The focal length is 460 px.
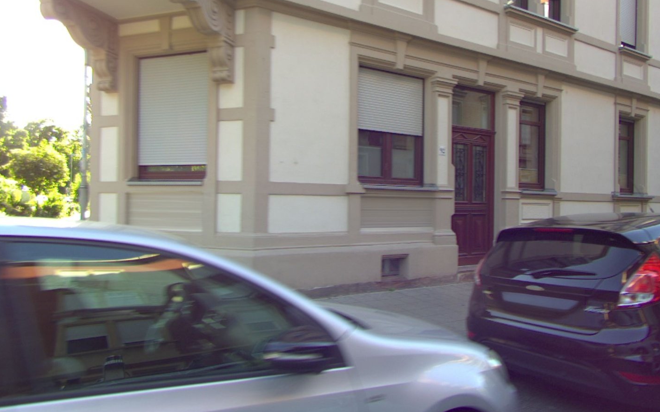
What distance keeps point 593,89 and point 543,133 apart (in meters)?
2.00

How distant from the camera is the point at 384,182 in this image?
23.4 feet

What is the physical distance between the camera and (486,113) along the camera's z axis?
8.81 meters

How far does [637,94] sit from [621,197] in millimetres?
2465

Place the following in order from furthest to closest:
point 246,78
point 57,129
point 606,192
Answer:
point 57,129 > point 606,192 > point 246,78

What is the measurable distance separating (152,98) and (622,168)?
11205 mm

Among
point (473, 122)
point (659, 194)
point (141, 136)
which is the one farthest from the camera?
point (659, 194)

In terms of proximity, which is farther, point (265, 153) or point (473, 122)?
point (473, 122)

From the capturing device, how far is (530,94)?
31.0 ft

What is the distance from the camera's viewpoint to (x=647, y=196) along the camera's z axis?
471 inches

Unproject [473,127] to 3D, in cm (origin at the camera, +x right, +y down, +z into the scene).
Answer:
(264, -141, 857)

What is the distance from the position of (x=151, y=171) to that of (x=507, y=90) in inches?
257

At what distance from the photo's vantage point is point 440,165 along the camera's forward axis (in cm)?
790

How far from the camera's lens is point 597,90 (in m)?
10.6

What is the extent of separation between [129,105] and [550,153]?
8.12 metres

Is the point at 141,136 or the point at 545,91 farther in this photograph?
the point at 545,91

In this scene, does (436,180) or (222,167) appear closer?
(222,167)

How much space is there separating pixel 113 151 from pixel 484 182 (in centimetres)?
651

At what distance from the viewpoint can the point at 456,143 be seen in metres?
8.40

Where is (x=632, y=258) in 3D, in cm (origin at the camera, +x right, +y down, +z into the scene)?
(205, 34, 319)

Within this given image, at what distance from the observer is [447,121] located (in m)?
7.97

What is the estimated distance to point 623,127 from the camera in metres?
11.8

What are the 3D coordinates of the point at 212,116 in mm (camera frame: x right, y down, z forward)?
(-1595, -1170, 6107)
